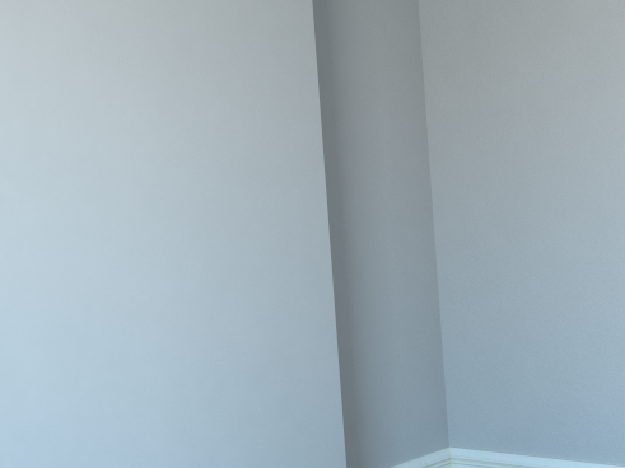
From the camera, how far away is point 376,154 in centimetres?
458

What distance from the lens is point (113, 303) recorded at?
336cm

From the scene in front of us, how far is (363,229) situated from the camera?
178 inches

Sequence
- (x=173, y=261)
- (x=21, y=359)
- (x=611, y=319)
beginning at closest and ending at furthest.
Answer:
(x=21, y=359), (x=173, y=261), (x=611, y=319)

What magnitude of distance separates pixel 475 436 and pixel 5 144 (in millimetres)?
2458

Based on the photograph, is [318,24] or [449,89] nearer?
[318,24]

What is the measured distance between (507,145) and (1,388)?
7.44ft

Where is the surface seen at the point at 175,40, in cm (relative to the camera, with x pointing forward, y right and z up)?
(354, -42, 60)

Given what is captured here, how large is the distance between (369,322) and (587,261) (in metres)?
0.90

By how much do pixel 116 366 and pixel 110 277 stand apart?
26 centimetres

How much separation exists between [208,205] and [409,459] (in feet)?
5.38

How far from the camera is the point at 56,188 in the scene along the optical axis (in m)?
3.24

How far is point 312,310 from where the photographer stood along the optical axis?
12.8 ft

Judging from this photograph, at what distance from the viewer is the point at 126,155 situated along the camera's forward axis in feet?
11.2

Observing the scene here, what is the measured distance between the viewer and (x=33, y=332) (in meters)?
3.18

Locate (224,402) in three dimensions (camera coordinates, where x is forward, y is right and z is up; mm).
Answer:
(3633, -275, -535)

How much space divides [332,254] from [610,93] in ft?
4.02

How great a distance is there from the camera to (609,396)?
14.0ft

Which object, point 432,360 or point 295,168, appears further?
point 432,360

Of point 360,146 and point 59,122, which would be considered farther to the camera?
point 360,146

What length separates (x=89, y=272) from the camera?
331 centimetres

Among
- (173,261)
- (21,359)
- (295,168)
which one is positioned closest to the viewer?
(21,359)

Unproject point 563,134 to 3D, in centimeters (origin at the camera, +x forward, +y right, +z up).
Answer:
(432, 97, 39)
